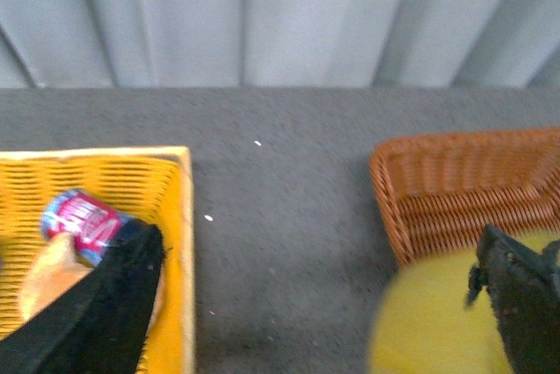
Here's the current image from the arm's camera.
(1) Compute the distance between the fingertips and the basket near <7, 188>. Use centimetres.
Solution: 33.5
